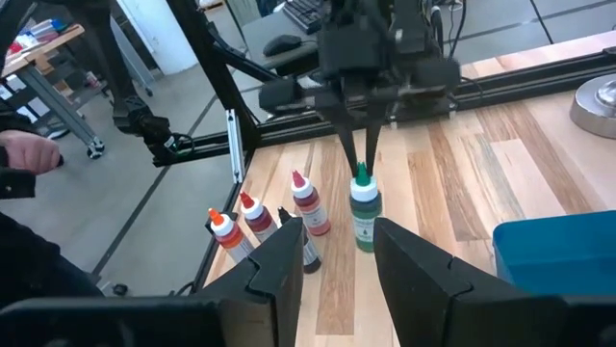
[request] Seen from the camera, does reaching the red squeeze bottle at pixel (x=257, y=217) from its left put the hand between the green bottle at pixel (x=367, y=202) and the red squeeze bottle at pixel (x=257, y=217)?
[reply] no
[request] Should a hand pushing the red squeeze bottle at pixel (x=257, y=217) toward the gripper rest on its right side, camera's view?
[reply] no
